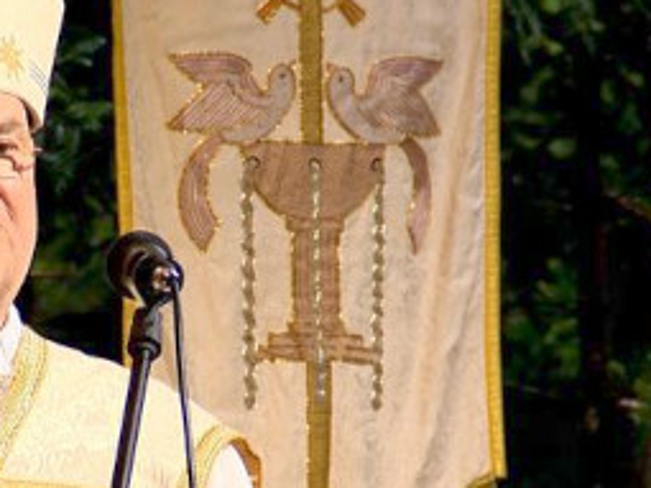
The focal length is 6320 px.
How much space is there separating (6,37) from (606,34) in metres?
7.91

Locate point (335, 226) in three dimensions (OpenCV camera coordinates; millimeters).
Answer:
(19, -33, 11808)

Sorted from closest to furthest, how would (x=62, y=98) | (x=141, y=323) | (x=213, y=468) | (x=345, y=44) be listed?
(x=141, y=323), (x=213, y=468), (x=345, y=44), (x=62, y=98)

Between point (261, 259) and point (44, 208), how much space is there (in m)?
3.96

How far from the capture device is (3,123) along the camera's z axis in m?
8.68

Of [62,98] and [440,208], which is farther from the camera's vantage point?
[62,98]

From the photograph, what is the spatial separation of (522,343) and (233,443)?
9.70 meters

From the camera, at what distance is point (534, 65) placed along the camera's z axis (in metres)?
17.4

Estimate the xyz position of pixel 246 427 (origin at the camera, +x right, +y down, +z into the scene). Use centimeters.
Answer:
(-15, 34, 1165)

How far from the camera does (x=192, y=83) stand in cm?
1172

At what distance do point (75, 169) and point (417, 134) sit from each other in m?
3.20

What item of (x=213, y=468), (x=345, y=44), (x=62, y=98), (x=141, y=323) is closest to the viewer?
(x=141, y=323)

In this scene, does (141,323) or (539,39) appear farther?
(539,39)

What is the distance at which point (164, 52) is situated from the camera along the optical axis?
11700mm

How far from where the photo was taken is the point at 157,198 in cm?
1164

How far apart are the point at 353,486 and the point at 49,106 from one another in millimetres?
3169

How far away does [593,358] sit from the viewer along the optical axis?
16.8m

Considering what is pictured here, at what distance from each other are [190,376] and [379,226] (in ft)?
1.87

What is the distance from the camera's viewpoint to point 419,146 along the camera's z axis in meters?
11.9

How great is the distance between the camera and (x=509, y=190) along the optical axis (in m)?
17.6

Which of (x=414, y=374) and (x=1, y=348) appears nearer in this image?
(x=1, y=348)

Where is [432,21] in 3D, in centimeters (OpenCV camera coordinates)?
(20, -42, 1196)

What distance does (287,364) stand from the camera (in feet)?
38.5
